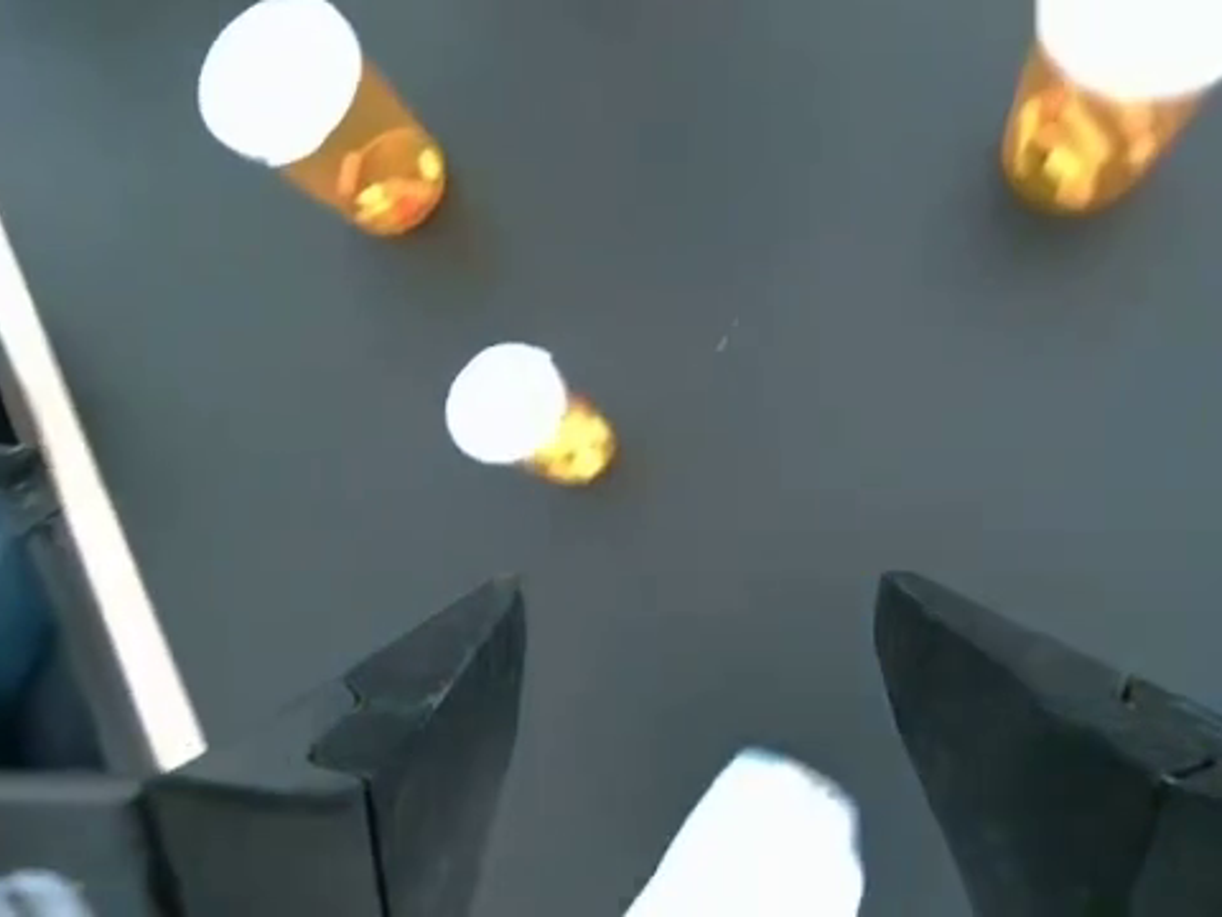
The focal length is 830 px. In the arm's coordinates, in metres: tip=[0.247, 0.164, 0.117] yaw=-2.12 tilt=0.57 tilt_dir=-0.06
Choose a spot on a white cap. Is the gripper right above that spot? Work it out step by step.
White cap: pixel (505, 398)
Spot straight below the gripper: (788, 588)
Offset right in the image ~ -0.059 m
Offset up in the image ~ 0.045 m
Image right, in the arm's axes = (cos(yaw), sin(yaw)) = (cos(-2.12), sin(-2.12)) = (-0.522, -0.853)
Image up, in the arm's axes = (-sin(yaw), cos(yaw)) = (0.853, -0.522)
Move = offset right * image right + offset up * image up = -0.059 * (-0.522, -0.853) + 0.045 * (0.853, -0.522) = (0.069, 0.027) m
Goal = tip + move = (0.247, 0.164) + (0.069, 0.027) = (0.316, 0.191) m
Distance to move = sqrt(0.069**2 + 0.027**2) = 0.074 m
Lined up (within 0.02 m)? 0.074 >= 0.02, so no
